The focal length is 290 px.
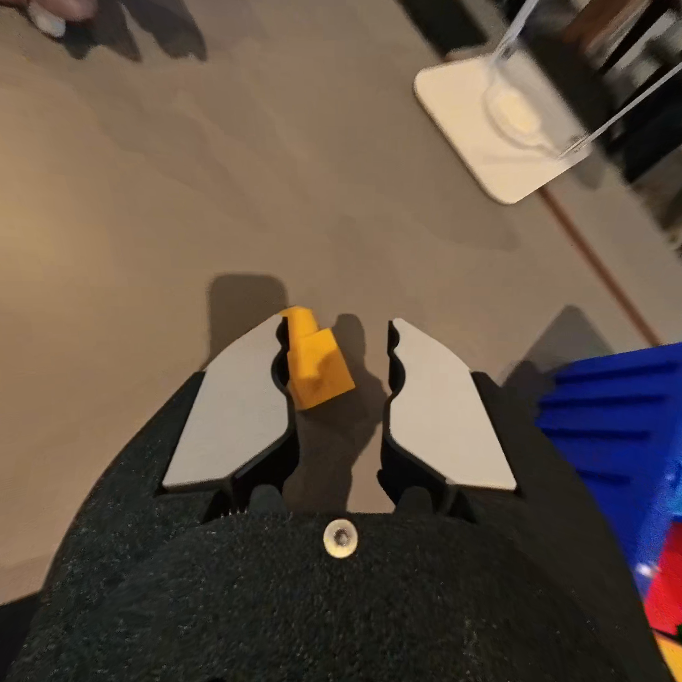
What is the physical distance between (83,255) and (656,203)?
314.6cm

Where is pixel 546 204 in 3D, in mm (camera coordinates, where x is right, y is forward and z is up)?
(228, 317, 151)

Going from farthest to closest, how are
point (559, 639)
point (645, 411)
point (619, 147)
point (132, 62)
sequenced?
point (619, 147) → point (132, 62) → point (645, 411) → point (559, 639)

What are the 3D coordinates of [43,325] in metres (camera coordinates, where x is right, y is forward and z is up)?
(-0.157, 0.151, 0.008)

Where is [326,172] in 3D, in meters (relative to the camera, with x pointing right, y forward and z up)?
(-0.012, 0.233, 0.137)

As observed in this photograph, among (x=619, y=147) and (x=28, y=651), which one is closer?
(x=28, y=651)

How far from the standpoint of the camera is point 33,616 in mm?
125

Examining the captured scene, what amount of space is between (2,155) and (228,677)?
266mm

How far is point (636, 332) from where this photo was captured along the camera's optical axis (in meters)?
0.31

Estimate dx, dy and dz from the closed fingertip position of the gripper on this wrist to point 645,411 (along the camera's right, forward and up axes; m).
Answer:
(0.181, 0.026, -0.052)

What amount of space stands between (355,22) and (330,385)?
0.37m

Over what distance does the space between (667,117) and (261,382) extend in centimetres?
138.6

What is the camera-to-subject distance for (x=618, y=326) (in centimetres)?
30.3

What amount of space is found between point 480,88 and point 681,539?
44.3 centimetres

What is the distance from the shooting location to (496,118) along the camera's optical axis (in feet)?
1.02

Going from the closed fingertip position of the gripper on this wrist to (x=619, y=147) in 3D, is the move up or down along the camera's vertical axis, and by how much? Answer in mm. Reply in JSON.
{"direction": "up", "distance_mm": 590}

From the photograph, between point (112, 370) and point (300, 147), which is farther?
point (300, 147)

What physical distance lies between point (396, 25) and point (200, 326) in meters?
0.39

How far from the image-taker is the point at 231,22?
0.24 meters

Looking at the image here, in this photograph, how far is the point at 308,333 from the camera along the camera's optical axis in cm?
16.4

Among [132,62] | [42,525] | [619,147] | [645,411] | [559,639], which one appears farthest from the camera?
[619,147]

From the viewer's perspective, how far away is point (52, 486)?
13.7 cm

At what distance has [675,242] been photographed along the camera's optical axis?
6.394 feet

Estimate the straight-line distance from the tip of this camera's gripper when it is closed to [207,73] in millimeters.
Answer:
234

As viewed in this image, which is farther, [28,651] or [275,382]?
[275,382]

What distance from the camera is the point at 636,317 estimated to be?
1.040 feet

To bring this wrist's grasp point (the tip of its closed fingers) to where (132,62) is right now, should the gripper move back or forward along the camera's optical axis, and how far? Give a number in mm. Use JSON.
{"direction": "forward", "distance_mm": 60}
